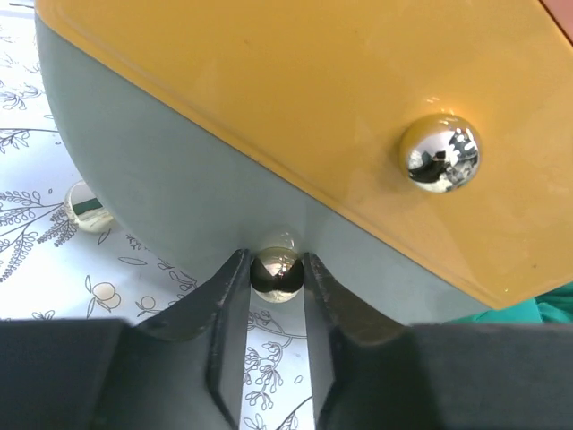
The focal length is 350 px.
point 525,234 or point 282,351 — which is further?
point 282,351

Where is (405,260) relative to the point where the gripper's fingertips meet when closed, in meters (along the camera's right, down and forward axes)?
(0.056, 0.000, 0.002)

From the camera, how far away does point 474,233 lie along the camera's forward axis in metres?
0.141

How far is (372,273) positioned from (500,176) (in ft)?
0.213

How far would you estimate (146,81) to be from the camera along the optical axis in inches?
4.06

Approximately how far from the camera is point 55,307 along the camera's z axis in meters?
0.141

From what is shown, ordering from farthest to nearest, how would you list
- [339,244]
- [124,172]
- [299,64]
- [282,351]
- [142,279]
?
[282,351] > [142,279] > [339,244] > [124,172] > [299,64]

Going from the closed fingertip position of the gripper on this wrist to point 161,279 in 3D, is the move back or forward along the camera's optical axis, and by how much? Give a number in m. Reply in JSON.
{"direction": "forward", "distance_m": 0.029}

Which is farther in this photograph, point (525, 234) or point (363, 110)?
point (525, 234)

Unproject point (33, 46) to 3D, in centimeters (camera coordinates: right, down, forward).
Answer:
(-15.5, -10.8, 21.9)

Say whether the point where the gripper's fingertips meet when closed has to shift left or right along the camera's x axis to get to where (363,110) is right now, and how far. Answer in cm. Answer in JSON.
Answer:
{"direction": "right", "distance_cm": 2.7}

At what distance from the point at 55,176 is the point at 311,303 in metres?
0.155

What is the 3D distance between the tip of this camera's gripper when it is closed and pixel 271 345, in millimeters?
72

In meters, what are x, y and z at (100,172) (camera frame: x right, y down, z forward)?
(-0.064, -0.016, 0.126)

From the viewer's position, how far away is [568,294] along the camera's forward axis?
1.278 ft

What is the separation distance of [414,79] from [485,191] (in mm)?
54

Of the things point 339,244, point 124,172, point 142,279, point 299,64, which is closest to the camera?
point 299,64

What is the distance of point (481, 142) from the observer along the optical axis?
0.365 feet

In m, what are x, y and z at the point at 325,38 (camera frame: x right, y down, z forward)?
(0.012, -0.048, 0.093)

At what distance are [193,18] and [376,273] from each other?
12.2 centimetres

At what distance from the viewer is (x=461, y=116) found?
0.105 meters

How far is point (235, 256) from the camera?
0.133 metres

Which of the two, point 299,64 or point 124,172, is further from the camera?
point 124,172

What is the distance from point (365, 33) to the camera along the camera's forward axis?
9.2 cm

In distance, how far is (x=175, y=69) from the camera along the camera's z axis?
10.1 cm

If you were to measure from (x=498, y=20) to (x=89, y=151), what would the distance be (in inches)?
5.07

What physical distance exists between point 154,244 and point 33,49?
0.553 feet
